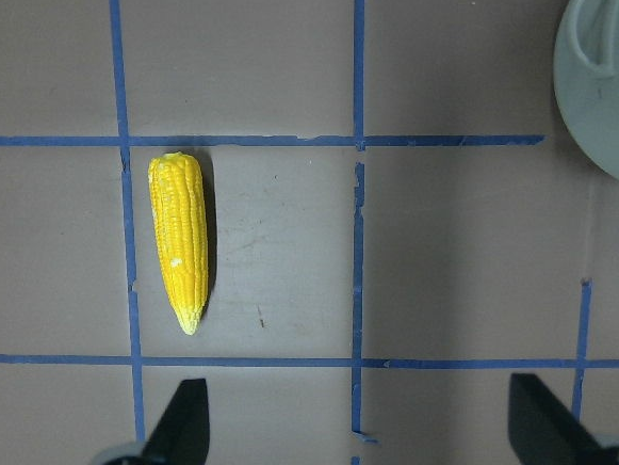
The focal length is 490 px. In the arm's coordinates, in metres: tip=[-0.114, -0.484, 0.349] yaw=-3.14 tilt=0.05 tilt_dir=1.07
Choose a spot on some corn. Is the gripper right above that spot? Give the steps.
Corn: at (175, 176)
Going straight down, the gripper lands at: (336, 215)
Error right in the picture ≈ -0.153 m
Error up in the picture ≈ 0.043 m
Picture right, in the arm's axes = (cos(yaw), sin(yaw)) = (cos(-3.14), sin(-3.14)) = (-1.000, -0.002)
Picture up, in the arm's axes = (-sin(yaw), cos(yaw)) = (0.002, -1.000)
Move = error right · picture right + error up · picture up = -0.153 · (-1.000, -0.002) + 0.043 · (0.002, -1.000) = (0.153, -0.043) m
Goal = tip + move = (-0.114, -0.484) + (0.153, -0.043) = (0.039, -0.527) m
Distance to move = √(0.153² + (-0.043)²) = 0.159 m
Lined up (within 0.02 m)? 0.159 ≥ 0.02, so no
